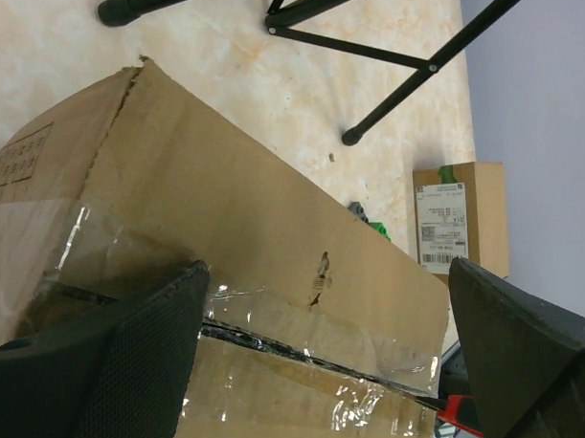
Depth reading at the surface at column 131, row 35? 31.8 cm.
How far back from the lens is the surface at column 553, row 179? 72.9 cm.
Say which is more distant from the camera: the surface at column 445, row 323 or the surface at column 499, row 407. The surface at column 445, row 323.
